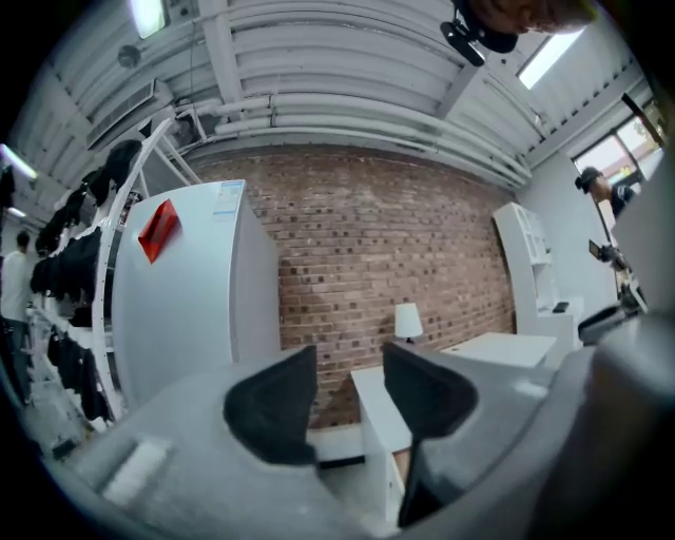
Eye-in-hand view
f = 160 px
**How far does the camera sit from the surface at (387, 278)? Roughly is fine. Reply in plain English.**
Its depth is about 1015 millimetres.

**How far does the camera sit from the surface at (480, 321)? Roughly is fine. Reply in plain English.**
Its depth is about 1077 millimetres.

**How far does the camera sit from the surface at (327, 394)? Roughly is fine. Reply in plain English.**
Its depth is about 783 millimetres.

